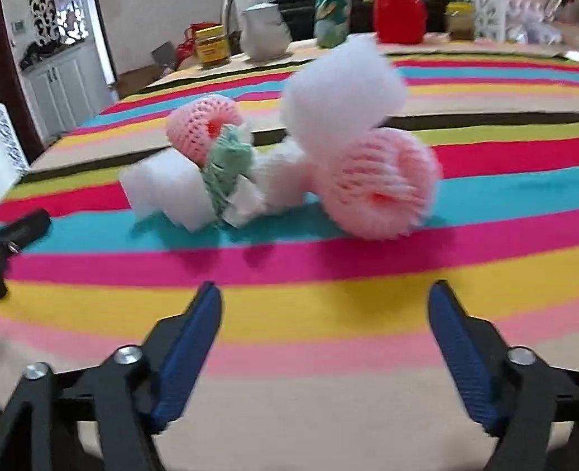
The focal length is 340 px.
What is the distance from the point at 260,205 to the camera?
0.854 ft

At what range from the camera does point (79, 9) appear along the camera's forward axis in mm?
2406

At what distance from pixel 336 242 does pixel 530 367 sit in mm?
187

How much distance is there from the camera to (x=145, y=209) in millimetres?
303

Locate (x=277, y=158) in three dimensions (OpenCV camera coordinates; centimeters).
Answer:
(-1.0, -5.8, 25.7)

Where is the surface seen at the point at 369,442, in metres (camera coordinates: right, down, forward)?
(0.034, 0.098, 0.137)

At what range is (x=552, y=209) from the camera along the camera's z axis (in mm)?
224

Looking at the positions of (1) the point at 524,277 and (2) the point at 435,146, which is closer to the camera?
(1) the point at 524,277

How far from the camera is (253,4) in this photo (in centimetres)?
226.3

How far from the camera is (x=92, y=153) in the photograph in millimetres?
493

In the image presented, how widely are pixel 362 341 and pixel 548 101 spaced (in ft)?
1.59

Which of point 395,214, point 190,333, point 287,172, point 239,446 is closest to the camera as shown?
point 190,333

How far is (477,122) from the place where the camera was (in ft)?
1.19

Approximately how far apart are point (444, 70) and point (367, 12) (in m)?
1.99

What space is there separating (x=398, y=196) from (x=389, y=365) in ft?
0.36

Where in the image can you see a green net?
(225, 161)

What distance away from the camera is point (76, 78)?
8.447ft

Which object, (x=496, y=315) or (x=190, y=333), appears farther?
(x=496, y=315)
